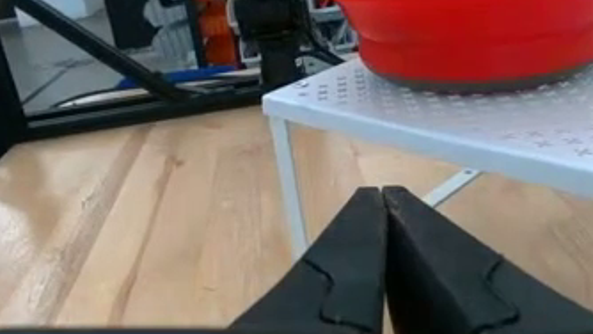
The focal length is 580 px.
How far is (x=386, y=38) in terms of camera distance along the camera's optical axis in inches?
10.85

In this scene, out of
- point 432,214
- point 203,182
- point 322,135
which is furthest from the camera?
point 322,135

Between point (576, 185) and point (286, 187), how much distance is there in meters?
0.186

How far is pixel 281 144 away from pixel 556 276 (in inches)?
7.59

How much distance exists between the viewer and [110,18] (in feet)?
16.370

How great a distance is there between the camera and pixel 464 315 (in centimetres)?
6.2

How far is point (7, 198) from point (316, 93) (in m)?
0.434

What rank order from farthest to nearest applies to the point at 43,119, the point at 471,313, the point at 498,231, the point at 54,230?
the point at 43,119 → the point at 54,230 → the point at 498,231 → the point at 471,313

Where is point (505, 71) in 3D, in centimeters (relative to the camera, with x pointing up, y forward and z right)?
(4.4, 26.2, 9.8)

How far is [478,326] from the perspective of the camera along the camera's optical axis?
0.194ft

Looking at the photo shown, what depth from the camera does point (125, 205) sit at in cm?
55.8

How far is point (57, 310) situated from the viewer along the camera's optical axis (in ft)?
1.381

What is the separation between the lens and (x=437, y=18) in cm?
24.5

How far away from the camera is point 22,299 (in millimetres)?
440

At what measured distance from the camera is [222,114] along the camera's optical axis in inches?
29.62

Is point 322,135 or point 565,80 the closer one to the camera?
point 565,80

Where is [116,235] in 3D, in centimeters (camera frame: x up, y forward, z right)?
(-5.7, 50.6, -15.3)

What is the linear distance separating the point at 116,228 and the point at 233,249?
12.5cm

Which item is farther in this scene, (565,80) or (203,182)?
(203,182)

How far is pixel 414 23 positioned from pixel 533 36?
0.053 m

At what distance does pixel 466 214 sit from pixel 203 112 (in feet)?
1.402

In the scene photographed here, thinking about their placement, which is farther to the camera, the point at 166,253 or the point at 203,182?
the point at 203,182

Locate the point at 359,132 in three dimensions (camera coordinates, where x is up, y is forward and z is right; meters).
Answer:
(0.018, 0.287, 0.032)
